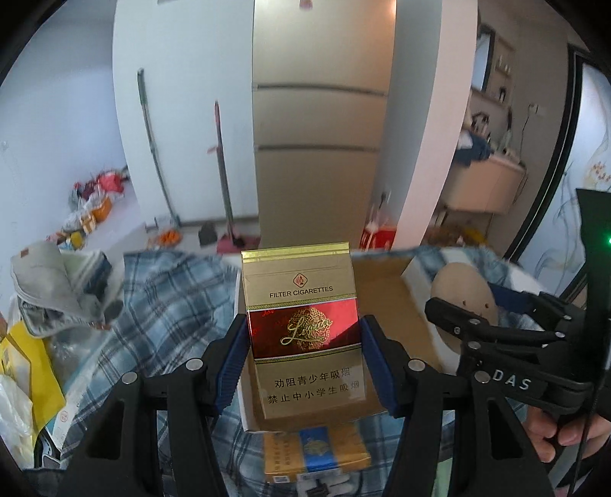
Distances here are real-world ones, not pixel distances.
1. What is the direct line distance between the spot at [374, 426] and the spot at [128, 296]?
33 cm
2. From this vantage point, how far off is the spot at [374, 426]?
19 cm
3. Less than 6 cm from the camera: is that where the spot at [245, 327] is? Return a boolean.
false
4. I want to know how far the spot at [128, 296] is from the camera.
24 cm
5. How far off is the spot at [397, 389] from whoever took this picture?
6 cm
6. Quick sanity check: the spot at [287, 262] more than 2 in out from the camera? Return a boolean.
true
